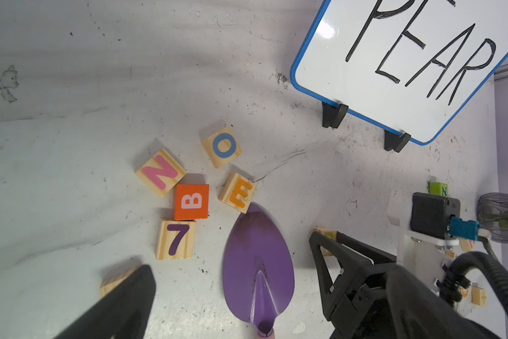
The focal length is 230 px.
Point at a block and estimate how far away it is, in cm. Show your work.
Position in the image: (161, 172)
Endpoints: (149, 160), (174, 185)
Apparent span = √((174 - 149)² + (185 - 160)²) = 35 px
Real span ≈ 2.9 cm
Distance = focal length · real span / apparent span = 230 · 2.9 / 35 = 19.1 cm
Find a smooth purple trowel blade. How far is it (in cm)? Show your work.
Position in the image: (257, 265)
Endpoints: (223, 268), (293, 268)
Apparent span = 293 - 223 = 70 px
Real span ≈ 7.1 cm
Distance = focal length · real span / apparent span = 230 · 7.1 / 70 = 23.3 cm
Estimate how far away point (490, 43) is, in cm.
31.7
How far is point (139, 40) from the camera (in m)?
0.216
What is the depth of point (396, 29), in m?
0.271
